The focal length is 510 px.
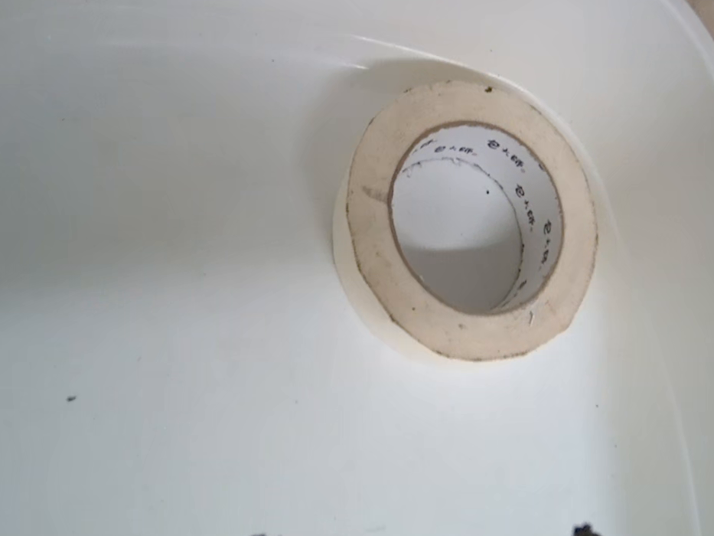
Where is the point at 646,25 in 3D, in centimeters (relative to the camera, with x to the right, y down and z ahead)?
(11.9, -9.3, 19.7)

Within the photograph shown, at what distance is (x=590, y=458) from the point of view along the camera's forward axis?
0.769 ft

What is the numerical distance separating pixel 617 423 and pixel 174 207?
0.22 m

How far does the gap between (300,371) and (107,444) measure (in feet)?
0.24

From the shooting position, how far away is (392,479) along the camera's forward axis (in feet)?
0.73

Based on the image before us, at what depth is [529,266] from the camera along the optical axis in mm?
239

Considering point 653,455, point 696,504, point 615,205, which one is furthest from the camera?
point 615,205

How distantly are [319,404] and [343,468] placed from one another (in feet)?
0.09

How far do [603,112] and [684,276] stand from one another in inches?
3.24

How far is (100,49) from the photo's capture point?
233 mm

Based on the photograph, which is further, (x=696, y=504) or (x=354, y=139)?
(x=354, y=139)

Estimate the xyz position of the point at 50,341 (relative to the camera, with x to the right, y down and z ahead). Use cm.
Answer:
(-11.3, 2.6, 21.2)

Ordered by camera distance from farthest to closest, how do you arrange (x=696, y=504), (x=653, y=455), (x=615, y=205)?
(x=615, y=205), (x=653, y=455), (x=696, y=504)

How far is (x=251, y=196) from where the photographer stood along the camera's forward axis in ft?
0.77

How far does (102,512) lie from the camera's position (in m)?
0.20

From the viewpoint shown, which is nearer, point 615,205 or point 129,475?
point 129,475

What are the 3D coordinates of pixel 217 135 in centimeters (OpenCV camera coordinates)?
(-5.9, -5.4, 23.8)

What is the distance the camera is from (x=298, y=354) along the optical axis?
22.6cm

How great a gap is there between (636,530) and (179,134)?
26.1 centimetres

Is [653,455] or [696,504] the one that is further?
[653,455]

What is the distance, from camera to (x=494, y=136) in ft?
0.75

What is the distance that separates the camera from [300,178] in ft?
0.79

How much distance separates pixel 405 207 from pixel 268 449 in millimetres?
117
